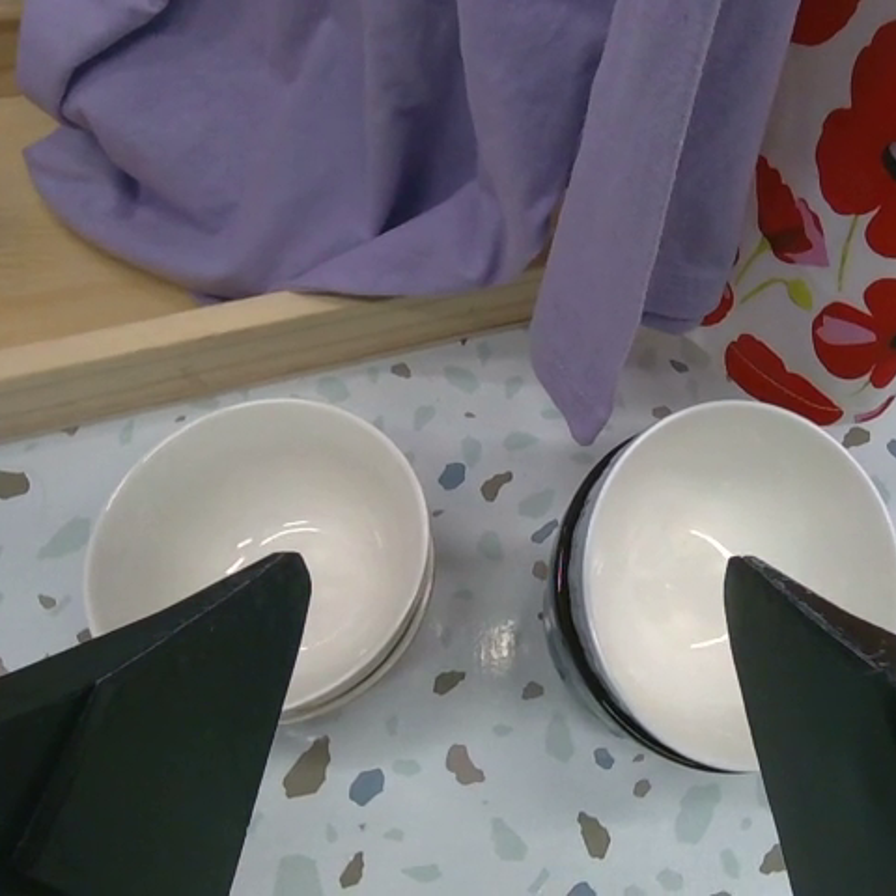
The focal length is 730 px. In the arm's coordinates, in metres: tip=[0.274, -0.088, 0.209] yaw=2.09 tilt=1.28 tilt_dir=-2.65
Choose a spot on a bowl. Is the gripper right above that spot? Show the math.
Bowl: at (284, 475)
Going straight down, the gripper lands at: (487, 695)
Offset right in the picture ≈ -0.087 m
Offset up in the picture ≈ 0.077 m
Picture right, in the arm's axes = (cos(yaw), sin(yaw)) = (cos(2.09), sin(2.09)) = (-0.496, 0.868)
Picture up, in the arm's axes = (-sin(yaw), cos(yaw)) = (-0.868, -0.496)
Move = offset right × picture right + offset up × picture up = -0.087 × (-0.496, 0.868) + 0.077 × (-0.868, -0.496) = (-0.024, -0.114) m
Target = tip + move = (0.274, -0.088) + (-0.024, -0.114) = (0.250, -0.202) m
Distance to move = √((-0.024)² + (-0.114)²) = 0.116 m
Lined up (within 0.02 m)? 0.116 ≥ 0.02, so no
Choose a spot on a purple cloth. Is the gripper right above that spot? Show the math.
Purple cloth: at (247, 148)
Going straight down, the gripper lands at: (487, 695)
Offset right in the picture ≈ -0.126 m
Offset up in the picture ≈ 0.240 m
Picture right, in the arm's axes = (cos(yaw), sin(yaw)) = (cos(2.09), sin(2.09)) = (-0.496, 0.868)
Picture up, in the arm's axes = (-sin(yaw), cos(yaw)) = (-0.868, -0.496)
Move = offset right × picture right + offset up × picture up = -0.126 × (-0.496, 0.868) + 0.240 × (-0.868, -0.496) = (-0.146, -0.228) m
Target = tip + move = (0.274, -0.088) + (-0.146, -0.228) = (0.128, -0.316) m
Distance to move = √((-0.146)² + (-0.228)²) = 0.271 m
Lined up (within 0.02 m)? 0.271 ≥ 0.02, so no
